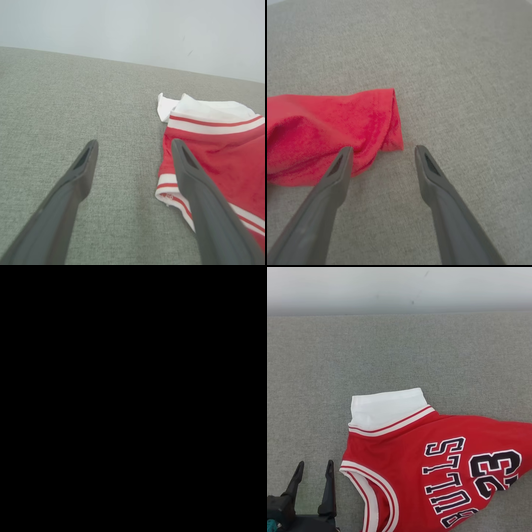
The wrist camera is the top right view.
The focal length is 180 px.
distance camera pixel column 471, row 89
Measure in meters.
Around 0.176 m.
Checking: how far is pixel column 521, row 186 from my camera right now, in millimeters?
Approximately 137 mm.
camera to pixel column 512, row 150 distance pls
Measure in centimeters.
I'd say 14.8 cm.
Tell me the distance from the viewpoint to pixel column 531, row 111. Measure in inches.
It's roughly 6.5 in from the lens.
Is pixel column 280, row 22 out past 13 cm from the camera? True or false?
true
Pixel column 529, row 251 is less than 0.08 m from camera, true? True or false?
false
